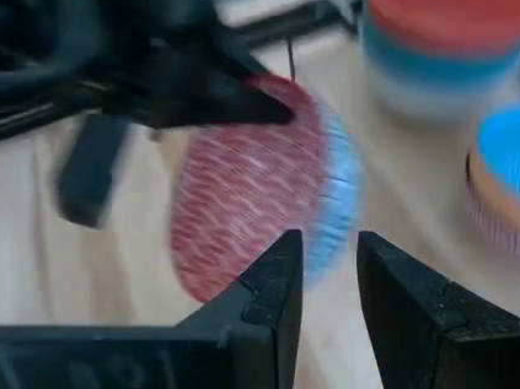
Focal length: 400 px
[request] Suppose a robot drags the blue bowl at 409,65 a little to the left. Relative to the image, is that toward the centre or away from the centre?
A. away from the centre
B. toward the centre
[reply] B
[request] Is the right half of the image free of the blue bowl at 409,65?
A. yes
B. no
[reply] B
